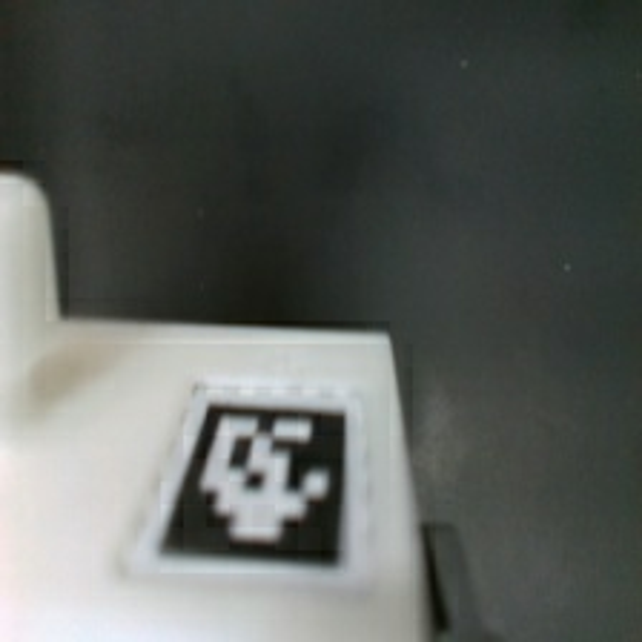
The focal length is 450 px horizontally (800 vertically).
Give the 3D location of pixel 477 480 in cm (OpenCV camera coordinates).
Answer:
(4.6, 2.8, 13.9)

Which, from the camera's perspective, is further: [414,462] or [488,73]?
[414,462]

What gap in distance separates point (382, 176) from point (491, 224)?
0.03m

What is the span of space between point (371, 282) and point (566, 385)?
59 millimetres

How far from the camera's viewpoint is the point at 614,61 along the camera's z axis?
113mm

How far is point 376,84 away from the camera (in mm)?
119

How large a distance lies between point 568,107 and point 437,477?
6.9 cm

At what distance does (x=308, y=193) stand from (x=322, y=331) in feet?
0.08

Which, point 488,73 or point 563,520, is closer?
point 488,73

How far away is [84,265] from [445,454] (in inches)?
4.46

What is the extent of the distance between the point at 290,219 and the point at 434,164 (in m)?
0.04

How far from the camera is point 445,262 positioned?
0.415 feet

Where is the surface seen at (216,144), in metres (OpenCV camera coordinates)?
(-0.030, -0.027, 0.125)

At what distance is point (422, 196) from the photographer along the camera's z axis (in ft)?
0.41

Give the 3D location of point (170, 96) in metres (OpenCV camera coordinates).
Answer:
(-0.042, -0.034, 0.124)

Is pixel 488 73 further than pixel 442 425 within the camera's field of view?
No

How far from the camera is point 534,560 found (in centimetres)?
14.3

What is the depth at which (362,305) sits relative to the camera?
0.430ft

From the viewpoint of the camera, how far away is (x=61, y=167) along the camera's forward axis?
130 millimetres

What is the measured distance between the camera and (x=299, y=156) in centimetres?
12.4

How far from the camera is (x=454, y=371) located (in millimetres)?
133
